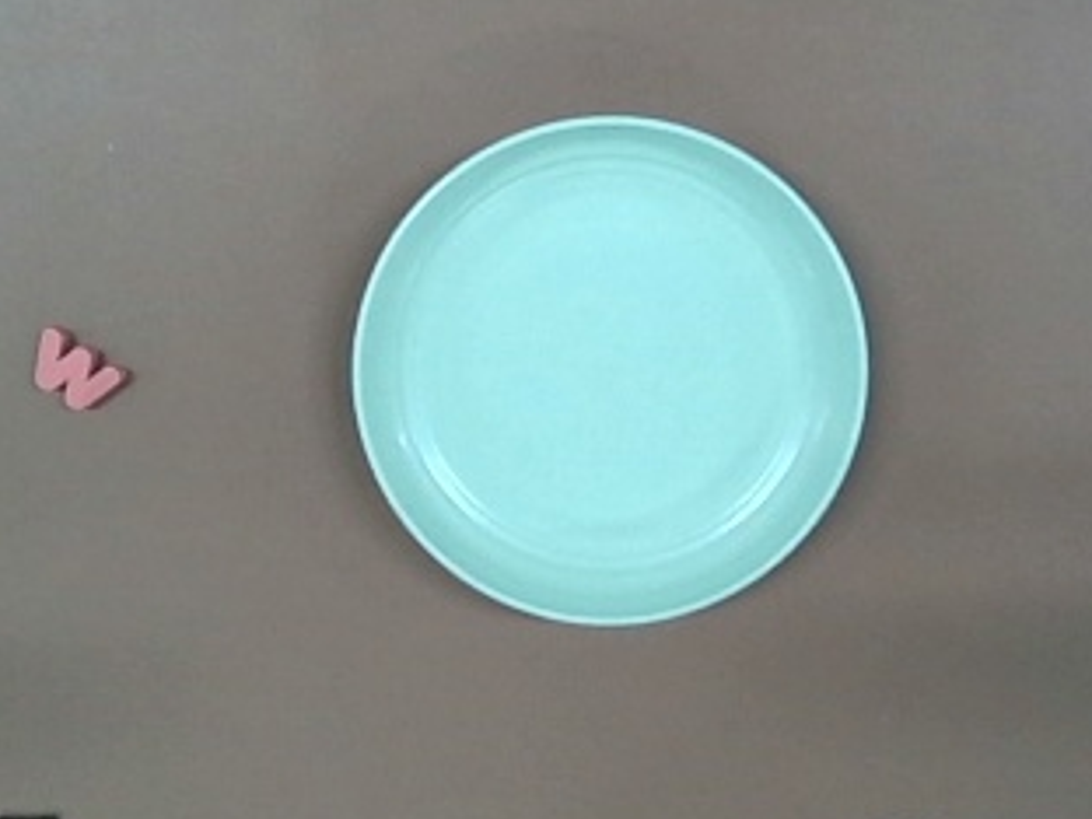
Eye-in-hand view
I'm wondering whether the blue plate is less wide than 0.096 meters. Answer yes or no.
No

Estimate the distance from the camera to the blue plate. Reply in plain English.
It's 0.542 meters away.

